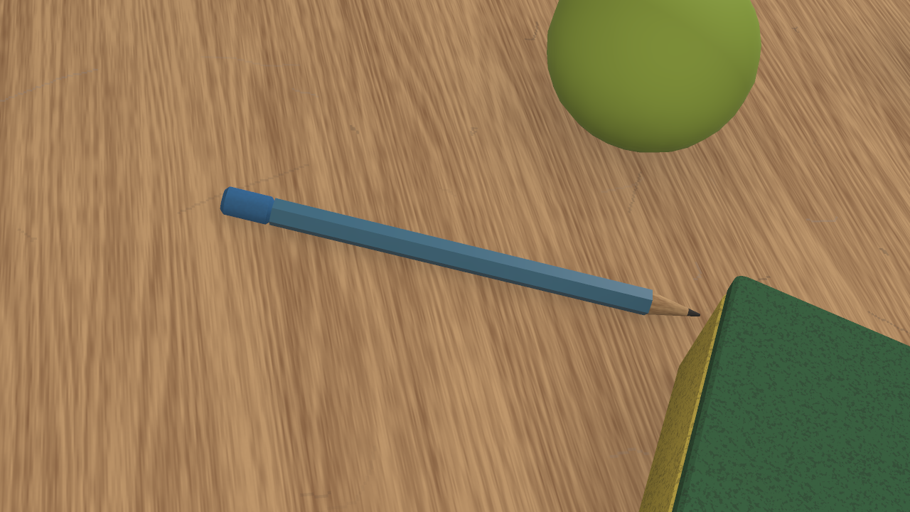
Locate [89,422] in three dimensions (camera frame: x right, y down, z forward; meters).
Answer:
(-0.082, 0.037, 0.243)

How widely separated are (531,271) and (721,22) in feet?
0.30

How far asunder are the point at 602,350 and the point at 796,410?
2.49 inches

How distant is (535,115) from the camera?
35.1 cm

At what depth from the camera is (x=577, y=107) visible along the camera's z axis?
0.33 m

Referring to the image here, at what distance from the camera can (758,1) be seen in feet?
1.42

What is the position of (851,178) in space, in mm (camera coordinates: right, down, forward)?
(134, -26, 367)

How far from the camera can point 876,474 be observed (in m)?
0.23

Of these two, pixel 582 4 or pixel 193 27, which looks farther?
pixel 193 27

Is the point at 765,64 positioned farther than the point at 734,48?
Yes

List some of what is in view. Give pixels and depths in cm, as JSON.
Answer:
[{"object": "pencil", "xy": [446, 253], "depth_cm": 29.3}]

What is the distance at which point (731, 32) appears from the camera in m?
0.31

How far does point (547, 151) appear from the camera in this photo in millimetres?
341

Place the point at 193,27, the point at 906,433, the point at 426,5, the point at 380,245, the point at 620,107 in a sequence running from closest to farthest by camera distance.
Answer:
the point at 906,433 → the point at 380,245 → the point at 620,107 → the point at 193,27 → the point at 426,5

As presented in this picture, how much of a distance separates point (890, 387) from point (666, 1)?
4.88 inches

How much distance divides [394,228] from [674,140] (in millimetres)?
92

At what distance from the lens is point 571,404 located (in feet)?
0.91

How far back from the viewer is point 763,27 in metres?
0.42
